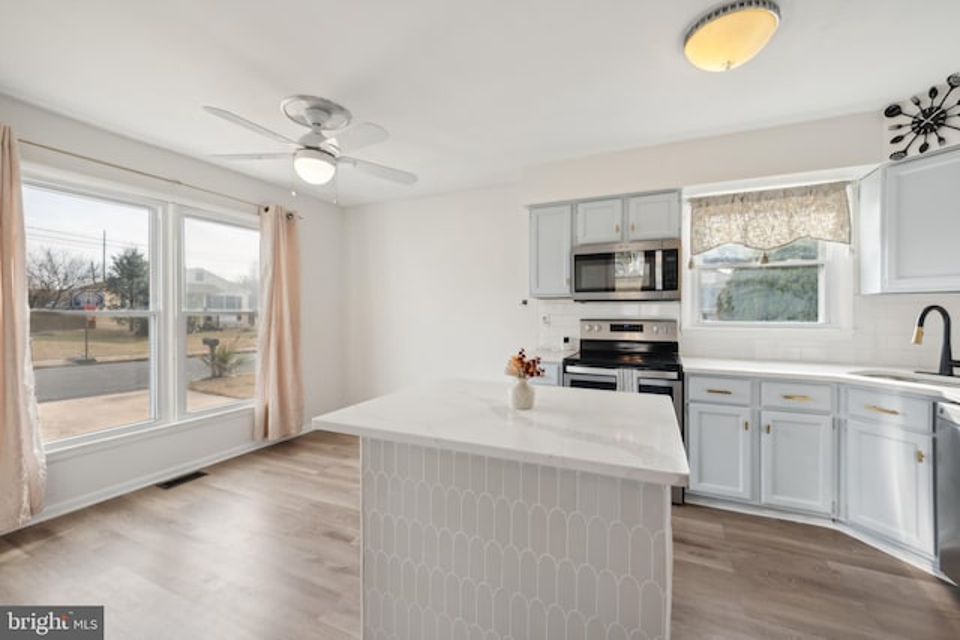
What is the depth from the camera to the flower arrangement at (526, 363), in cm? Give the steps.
Edges: (505, 371), (544, 371)
Real size across the view ≈ 15.2 cm
Apparent size = 544 - 505 = 39 px
Focal length ≈ 390 px
Distance from the camera = focal length × real size / apparent size = 390 × 15.2 / 39 = 152.0 cm
